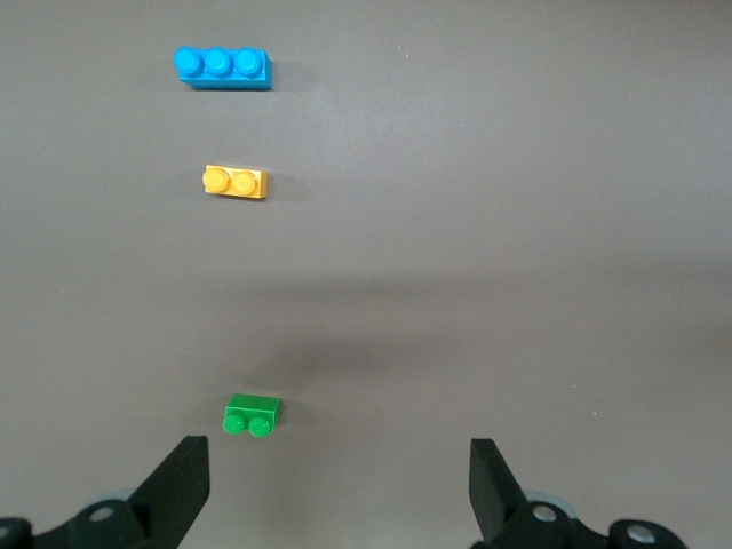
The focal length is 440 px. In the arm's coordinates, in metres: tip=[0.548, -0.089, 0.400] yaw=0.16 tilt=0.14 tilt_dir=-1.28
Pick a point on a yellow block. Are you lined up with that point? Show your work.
Yellow block: pixel (230, 182)
Spot straight below the gripper: (355, 256)
Gap right in the image: about -0.138 m
Gap up in the image: about 0.095 m
Image right, in the arm's axes = (cos(yaw), sin(yaw)) = (cos(0.16), sin(0.16)) = (0.987, 0.159)
Image up, in the arm's axes = (-sin(yaw), cos(yaw)) = (-0.159, 0.987)
Move = gap right * image right + gap up * image up = -0.138 * (0.987, 0.159) + 0.095 * (-0.159, 0.987) = (-0.151, 0.072) m
Target = tip + move = (0.548, -0.089) + (-0.151, 0.072) = (0.397, -0.017) m
Length of the move = sqrt((-0.151)^2 + 0.072^2) = 0.167 m
Lined up (within 0.02 m)? 0.167 >= 0.02, so no
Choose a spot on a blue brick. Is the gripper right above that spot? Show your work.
Blue brick: pixel (217, 68)
Spot straight below the gripper: (355, 256)
Gap right in the image: about -0.138 m
Gap up in the image: about 0.213 m
Image right, in the arm's axes = (cos(yaw), sin(yaw)) = (cos(0.16), sin(0.16)) = (0.987, 0.159)
Image up, in the arm's axes = (-sin(yaw), cos(yaw)) = (-0.159, 0.987)
Move = gap right * image right + gap up * image up = -0.138 * (0.987, 0.159) + 0.213 * (-0.159, 0.987) = (-0.170, 0.188) m
Target = tip + move = (0.548, -0.089) + (-0.170, 0.188) = (0.378, 0.099) m
Length of the move = sqrt((-0.170)^2 + 0.188^2) = 0.253 m
Lined up (within 0.02 m)? 0.253 >= 0.02, so no
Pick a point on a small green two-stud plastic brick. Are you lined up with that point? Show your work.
Small green two-stud plastic brick: pixel (249, 412)
Spot straight below the gripper: (355, 256)
Gap right in the image: about -0.139 m
Gap up in the image: about -0.187 m
Image right, in the arm's axes = (cos(yaw), sin(yaw)) = (cos(0.16), sin(0.16)) = (0.987, 0.159)
Image up, in the arm's axes = (-sin(yaw), cos(yaw)) = (-0.159, 0.987)
Move = gap right * image right + gap up * image up = -0.139 * (0.987, 0.159) + (-0.187) * (-0.159, 0.987) = (-0.107, -0.207) m
Target = tip + move = (0.548, -0.089) + (-0.107, -0.207) = (0.441, -0.296) m
Length of the move = sqrt((-0.107)^2 + (-0.207)^2) = 0.233 m
Lined up (within 0.02 m)? 0.233 >= 0.02, so no
